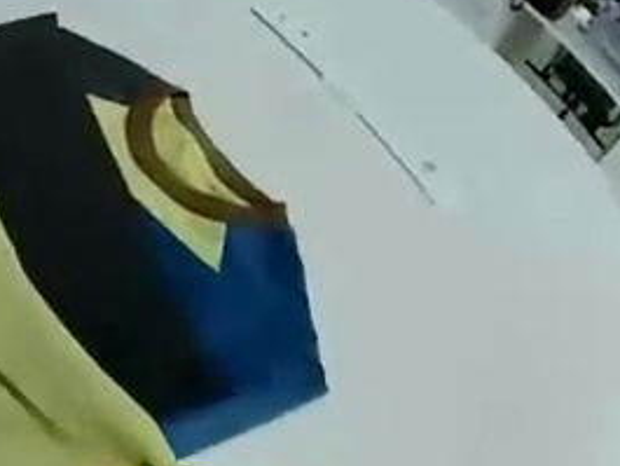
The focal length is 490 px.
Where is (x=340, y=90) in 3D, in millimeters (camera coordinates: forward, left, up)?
(485, -35, 141)

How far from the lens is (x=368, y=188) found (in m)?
0.406

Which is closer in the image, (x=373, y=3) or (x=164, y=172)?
(x=164, y=172)

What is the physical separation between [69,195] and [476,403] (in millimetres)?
306

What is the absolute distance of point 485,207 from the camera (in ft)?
1.610

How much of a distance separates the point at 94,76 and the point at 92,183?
10.7cm

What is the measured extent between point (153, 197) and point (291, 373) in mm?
132

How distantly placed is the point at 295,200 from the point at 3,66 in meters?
0.234

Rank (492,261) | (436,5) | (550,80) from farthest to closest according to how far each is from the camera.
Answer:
(550,80) → (436,5) → (492,261)

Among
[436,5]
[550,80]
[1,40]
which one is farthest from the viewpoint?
[550,80]

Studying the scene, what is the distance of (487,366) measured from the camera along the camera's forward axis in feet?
1.172

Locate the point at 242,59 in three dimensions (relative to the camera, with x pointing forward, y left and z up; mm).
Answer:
(435, 57, 159)

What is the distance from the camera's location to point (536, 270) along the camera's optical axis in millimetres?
478

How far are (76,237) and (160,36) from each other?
0.239 m

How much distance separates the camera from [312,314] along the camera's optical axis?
30.1 cm

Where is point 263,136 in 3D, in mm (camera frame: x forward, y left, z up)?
(379, 35, 74)

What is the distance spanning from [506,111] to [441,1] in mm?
1797

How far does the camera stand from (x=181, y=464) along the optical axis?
210 millimetres

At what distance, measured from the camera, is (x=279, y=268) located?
0.993 ft

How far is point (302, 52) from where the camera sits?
498 mm

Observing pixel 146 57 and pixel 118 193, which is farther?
pixel 146 57

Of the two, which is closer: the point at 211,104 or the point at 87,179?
the point at 87,179

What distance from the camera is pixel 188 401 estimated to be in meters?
0.226
